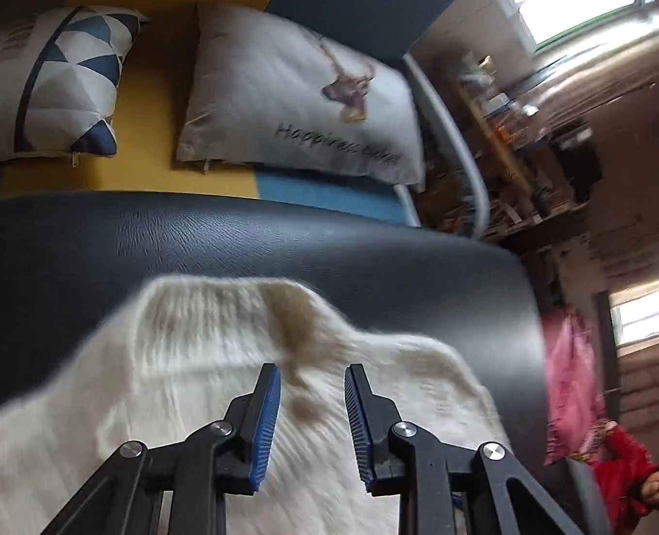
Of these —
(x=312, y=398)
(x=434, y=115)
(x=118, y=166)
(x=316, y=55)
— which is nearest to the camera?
(x=312, y=398)

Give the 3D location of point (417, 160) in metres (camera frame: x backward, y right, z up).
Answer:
(-0.600, 0.190, 0.233)

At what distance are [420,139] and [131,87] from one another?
564mm

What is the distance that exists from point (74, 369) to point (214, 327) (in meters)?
0.075

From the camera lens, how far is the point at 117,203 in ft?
0.428

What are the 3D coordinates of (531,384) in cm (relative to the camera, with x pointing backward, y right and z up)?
(-42.3, 37.1, -20.1)

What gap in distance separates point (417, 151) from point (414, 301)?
457 mm

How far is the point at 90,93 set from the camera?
20.0cm

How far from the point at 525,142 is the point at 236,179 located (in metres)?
1.407

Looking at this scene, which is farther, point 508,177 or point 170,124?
point 508,177

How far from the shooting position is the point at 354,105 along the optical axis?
45.1 cm

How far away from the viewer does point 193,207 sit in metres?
0.158

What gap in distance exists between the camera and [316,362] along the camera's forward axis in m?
0.159

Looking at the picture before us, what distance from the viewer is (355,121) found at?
461mm

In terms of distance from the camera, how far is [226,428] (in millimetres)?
71

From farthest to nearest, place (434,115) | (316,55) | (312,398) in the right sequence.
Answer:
1. (434,115)
2. (316,55)
3. (312,398)

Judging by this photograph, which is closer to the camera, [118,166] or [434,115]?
[118,166]

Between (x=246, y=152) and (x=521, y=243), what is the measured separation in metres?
2.716

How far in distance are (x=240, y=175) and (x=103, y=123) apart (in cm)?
21.2

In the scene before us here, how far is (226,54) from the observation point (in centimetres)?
31.6

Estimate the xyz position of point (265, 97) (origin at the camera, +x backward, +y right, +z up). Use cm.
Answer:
(-35.5, -8.3, 23.4)

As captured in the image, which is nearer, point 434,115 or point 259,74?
point 259,74

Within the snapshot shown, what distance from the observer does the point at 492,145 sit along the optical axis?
0.832 metres
